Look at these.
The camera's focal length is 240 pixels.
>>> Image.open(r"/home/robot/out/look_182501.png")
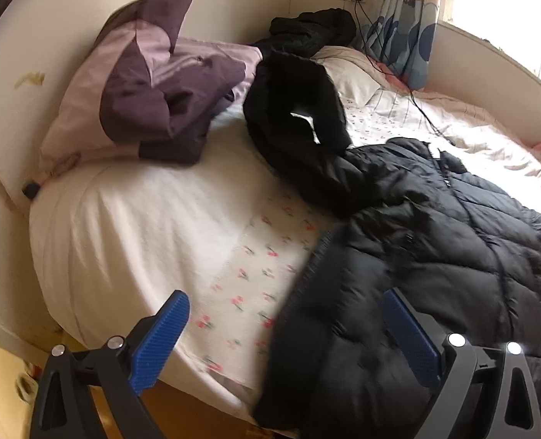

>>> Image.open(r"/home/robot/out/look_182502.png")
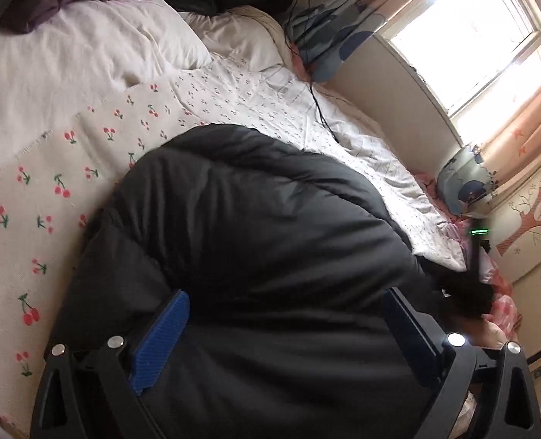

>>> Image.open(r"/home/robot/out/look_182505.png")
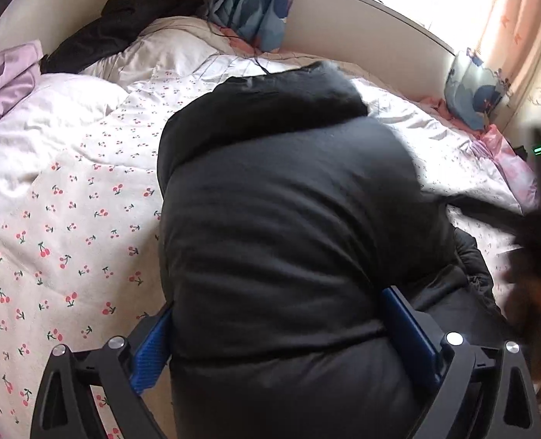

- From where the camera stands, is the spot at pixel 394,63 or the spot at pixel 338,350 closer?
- The spot at pixel 338,350
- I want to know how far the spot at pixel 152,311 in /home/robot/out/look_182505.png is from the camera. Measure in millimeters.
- 177 mm
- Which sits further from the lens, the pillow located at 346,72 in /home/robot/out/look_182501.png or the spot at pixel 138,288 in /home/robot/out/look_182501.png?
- The pillow located at 346,72 in /home/robot/out/look_182501.png
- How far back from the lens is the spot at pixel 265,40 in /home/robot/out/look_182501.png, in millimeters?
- 622 mm
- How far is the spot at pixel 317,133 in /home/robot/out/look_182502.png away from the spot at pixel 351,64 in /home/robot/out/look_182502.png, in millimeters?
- 612 mm
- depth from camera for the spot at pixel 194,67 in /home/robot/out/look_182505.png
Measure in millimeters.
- 521 mm
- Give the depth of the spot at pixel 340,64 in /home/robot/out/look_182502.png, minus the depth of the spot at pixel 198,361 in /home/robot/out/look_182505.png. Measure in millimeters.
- 762 mm
